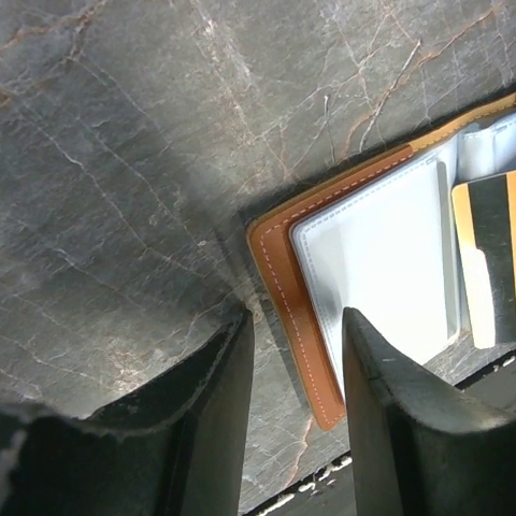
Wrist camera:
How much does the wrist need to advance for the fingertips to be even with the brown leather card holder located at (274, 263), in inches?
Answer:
In the gripper's forward direction, the gap from the tips to the brown leather card holder located at (274, 263) measures 0.3in.
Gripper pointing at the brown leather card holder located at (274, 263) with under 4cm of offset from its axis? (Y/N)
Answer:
Y.
